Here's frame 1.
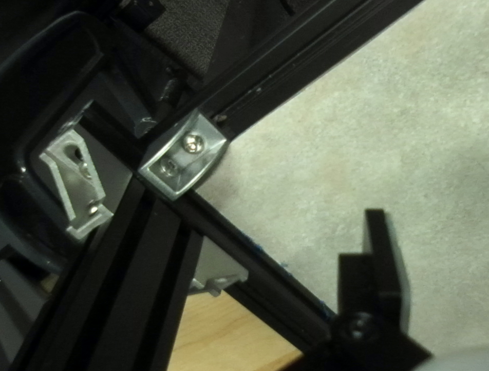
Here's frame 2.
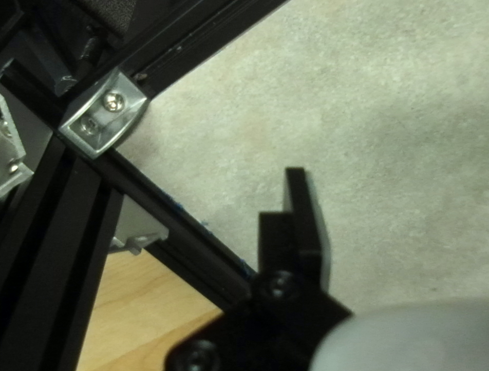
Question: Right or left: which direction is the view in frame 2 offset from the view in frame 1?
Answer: Right

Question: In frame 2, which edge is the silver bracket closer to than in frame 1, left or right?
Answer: Left

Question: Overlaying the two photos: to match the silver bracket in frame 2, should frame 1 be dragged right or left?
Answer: Left

